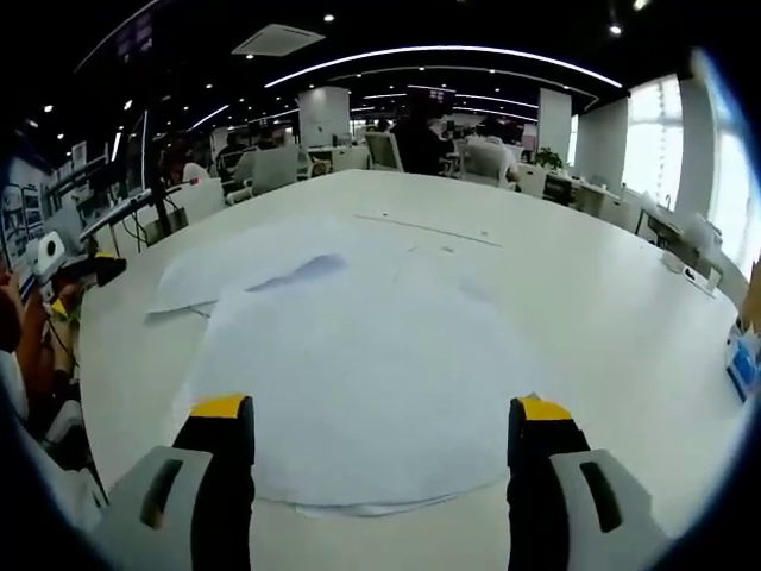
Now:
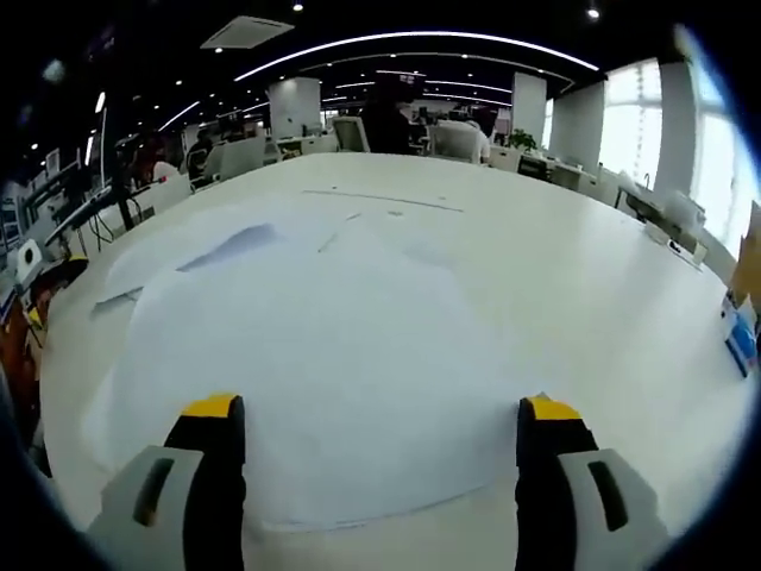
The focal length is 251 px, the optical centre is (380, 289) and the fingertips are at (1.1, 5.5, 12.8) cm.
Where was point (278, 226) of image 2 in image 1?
[346, 256]
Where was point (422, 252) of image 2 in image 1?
[475, 287]
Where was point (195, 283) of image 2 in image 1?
[272, 306]
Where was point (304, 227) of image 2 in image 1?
[370, 257]
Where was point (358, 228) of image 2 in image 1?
[416, 260]
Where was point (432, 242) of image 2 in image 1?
[481, 277]
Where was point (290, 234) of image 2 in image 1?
[358, 264]
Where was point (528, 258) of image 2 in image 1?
[559, 293]
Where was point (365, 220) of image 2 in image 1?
[421, 252]
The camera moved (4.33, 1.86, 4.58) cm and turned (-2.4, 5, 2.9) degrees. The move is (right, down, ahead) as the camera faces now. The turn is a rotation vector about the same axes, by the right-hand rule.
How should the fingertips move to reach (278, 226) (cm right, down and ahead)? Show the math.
Match in image 1: (346, 256)
Lens distortion: too large to triangulate
Estimated depth ≈ 29.3 cm
Right of the camera ≈ -12.9 cm
Down from the camera ≈ -7.9 cm
Offset = (right, down, depth) - fingertips = (-12.9, -7.9, 29.3) - (1.1, 5.5, 12.8) = (-14.0, -13.4, 16.5) cm
Between the fingers? no
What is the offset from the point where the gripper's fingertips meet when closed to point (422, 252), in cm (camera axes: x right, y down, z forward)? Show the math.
Match in image 1: (475, 287)
Lens distortion: too large to triangulate
Estimated depth ≈ 23.7 cm
Right of the camera = (x - centre x) * depth / focal length = (422 - 380) * 23.7 / 251 = 4.0 cm
Down from the camera = (y - centre y) * depth / focal length = (252 - 289) * 23.7 / 251 = -3.5 cm
Offset = (right, down, depth) - fingertips = (4.0, -3.5, 23.7) - (1.1, 5.5, 12.8) = (2.9, -9.0, 10.9) cm
Between the fingers? no
